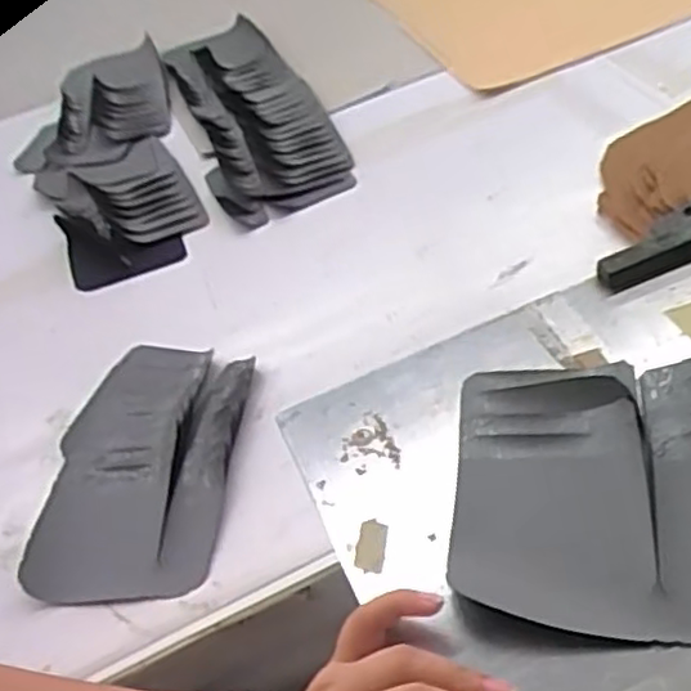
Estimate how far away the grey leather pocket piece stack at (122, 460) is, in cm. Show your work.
Endpoints: (163, 347), (106, 604)
Physical size ≈ 19.6 cm
Size in pixels = √((163 − 106)² + (604 − 347)²) = 263 px
Focal length ≈ 840 px
Distance from the camera = focal length × physical size / size in pixels = 840 × 19.6 / 263 = 62.6 cm
